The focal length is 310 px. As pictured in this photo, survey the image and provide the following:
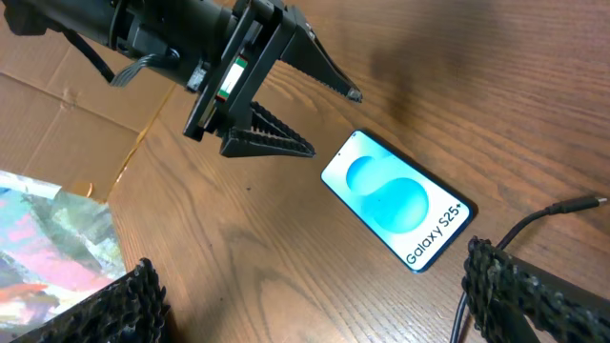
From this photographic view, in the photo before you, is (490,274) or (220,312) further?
(220,312)

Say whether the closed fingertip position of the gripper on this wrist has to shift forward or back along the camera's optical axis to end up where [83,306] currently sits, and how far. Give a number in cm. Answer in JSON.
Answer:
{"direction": "back", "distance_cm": 2.7}

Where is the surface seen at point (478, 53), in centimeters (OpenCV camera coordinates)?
(17.8, -11.7, 31.0)

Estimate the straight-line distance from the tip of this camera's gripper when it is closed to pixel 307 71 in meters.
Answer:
0.14

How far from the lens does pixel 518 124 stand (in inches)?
10.38

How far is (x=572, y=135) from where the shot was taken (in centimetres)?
23.7

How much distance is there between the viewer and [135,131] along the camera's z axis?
0.78 meters

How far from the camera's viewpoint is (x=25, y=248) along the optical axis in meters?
0.75

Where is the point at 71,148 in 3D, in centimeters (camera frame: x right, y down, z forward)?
(-53.7, -5.1, 71.6)

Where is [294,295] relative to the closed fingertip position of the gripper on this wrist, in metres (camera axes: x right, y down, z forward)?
(-0.008, 0.103, 0.243)

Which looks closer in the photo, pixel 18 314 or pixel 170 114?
pixel 170 114

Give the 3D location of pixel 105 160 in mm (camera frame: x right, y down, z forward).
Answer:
(-491, -23, 766)

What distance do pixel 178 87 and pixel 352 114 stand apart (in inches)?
21.63

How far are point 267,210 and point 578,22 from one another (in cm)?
36.8

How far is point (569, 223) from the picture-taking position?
0.720 ft

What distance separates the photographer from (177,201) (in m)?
0.57

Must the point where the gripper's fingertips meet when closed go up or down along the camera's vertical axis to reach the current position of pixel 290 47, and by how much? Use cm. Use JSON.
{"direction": "up", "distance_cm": 10.5}

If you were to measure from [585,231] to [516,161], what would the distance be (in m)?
0.07

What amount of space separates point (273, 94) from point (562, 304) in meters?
0.47

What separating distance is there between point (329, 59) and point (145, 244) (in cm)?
54.3

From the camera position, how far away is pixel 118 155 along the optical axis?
781mm

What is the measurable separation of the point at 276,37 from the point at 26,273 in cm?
97.6

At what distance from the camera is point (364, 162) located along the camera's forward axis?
1.102 ft

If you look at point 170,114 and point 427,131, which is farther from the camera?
point 170,114

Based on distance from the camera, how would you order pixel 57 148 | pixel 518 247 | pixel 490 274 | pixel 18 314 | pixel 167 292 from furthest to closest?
pixel 18 314 > pixel 57 148 > pixel 167 292 > pixel 518 247 > pixel 490 274

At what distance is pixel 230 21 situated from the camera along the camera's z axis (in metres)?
0.18

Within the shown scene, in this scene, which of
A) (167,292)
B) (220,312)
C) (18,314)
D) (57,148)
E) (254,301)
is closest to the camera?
(254,301)
